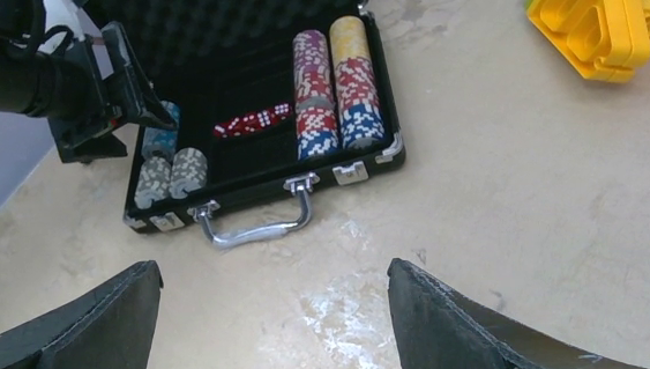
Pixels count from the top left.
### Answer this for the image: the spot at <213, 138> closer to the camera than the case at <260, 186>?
no

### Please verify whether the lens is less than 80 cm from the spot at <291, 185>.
yes

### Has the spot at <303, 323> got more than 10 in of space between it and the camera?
yes

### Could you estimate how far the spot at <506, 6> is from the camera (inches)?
about 21.9 in

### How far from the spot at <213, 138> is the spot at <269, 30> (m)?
about 0.147 m

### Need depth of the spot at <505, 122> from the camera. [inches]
about 18.6 in

